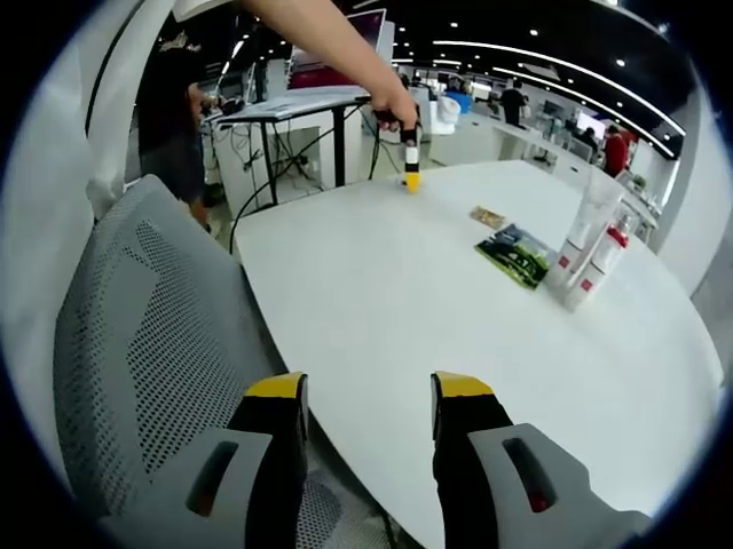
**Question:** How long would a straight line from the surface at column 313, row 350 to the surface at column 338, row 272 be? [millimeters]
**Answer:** 110 millimeters

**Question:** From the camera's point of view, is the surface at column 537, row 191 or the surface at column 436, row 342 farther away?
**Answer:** the surface at column 537, row 191

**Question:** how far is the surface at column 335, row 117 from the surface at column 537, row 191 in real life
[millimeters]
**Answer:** 674 millimeters

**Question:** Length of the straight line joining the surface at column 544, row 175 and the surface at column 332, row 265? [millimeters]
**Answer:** 1027 millimeters

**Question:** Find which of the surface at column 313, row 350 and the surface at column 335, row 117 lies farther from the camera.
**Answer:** the surface at column 335, row 117

